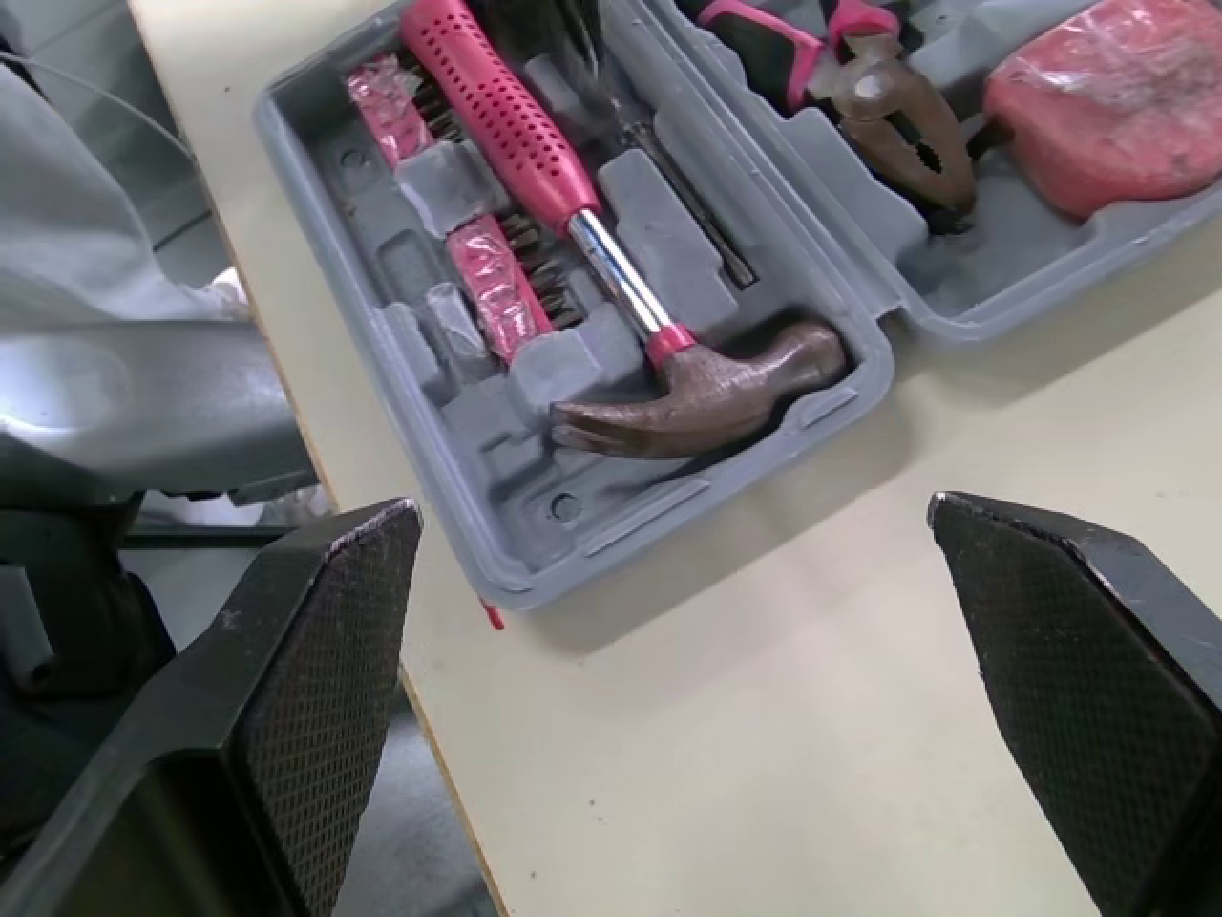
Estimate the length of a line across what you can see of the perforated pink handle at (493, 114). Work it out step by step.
Real size ≈ 2.1 cm
Edge pixels: (472, 131), (527, 90)
Apparent size = √((527 - 472)² + (131 - 90)²) = 69 px
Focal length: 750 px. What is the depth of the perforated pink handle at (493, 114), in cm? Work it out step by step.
Distance from the camera = focal length · real size / apparent size = 750 · 2.1 / 69 = 22.8 cm
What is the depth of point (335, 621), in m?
0.072
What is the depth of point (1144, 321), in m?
0.182
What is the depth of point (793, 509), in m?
0.187
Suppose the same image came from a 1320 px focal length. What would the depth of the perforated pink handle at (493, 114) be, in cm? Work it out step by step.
Distance from the camera = focal length · real size / apparent size = 1320 · 2.1 / 69 = 40.2 cm
